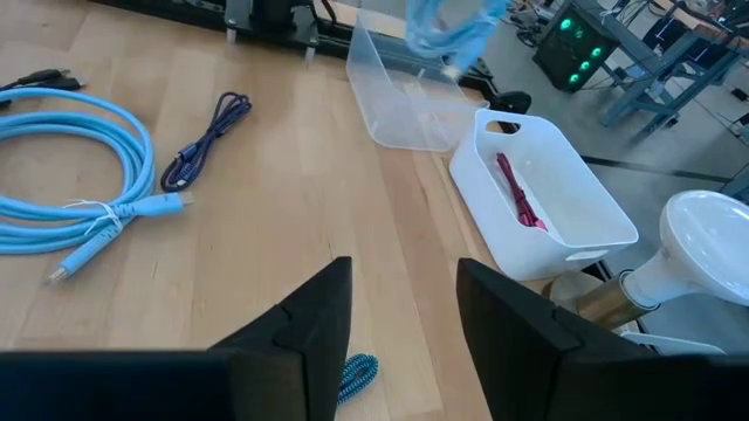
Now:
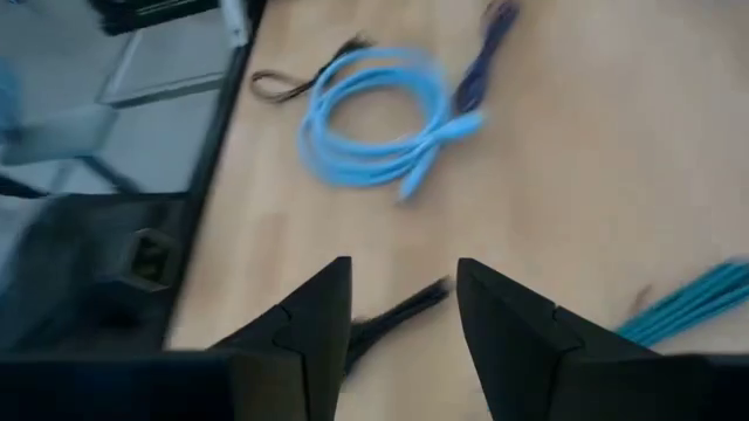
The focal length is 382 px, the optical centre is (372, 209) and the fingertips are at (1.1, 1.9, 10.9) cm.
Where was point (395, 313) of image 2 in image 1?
out of view
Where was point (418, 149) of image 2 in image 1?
[99, 220]
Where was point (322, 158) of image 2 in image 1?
out of view
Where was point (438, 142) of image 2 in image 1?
[129, 216]
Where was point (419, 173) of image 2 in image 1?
[91, 249]
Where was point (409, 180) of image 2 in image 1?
[74, 256]
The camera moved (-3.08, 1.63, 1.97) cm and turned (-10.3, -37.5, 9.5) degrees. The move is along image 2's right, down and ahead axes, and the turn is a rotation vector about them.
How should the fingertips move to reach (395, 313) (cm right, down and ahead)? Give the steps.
In image 1: out of view, so can't triangulate
Depth ≈ 26.3 cm
Right of the camera = (x − centre x) × depth ÷ focal length = (395 − 372) × 26.3 ÷ 382 = 1.6 cm
Down from the camera = (y − centre y) × depth ÷ focal length = (313 − 209) × 26.3 ÷ 382 = 7.2 cm
Offset = (right, down, depth) − fingertips = (1.6, 7.2, 26.3) − (1.1, 1.9, 10.9) = (0.5, 5.3, 15.4) cm
Between the fingers? no
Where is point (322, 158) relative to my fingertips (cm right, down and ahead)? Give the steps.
In image 1: out of view, so can't triangulate
Depth ≈ 35.4 cm
Right of the camera = (x − centre x) × depth ÷ focal length = (322 − 372) × 35.4 ÷ 382 = -4.6 cm
Down from the camera = (y − centre y) × depth ÷ focal length = (158 − 209) × 35.4 ÷ 382 = -4.7 cm
Offset = (right, down, depth) − fingertips = (-4.6, -4.7, 35.4) − (1.1, 1.9, 10.9) = (-5.7, -6.6, 24.5) cm
Between the fingers? no
